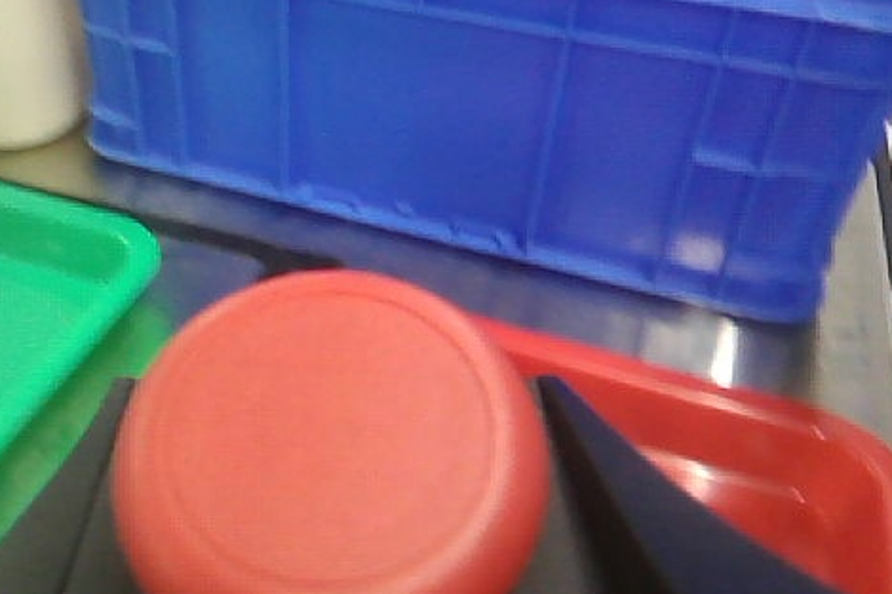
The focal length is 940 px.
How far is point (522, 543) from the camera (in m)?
0.080
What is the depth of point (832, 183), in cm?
42.0
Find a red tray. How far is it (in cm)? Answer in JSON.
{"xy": [795, 475], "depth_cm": 37.8}
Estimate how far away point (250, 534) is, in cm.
7.8
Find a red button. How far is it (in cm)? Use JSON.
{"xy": [329, 482], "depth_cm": 8.1}
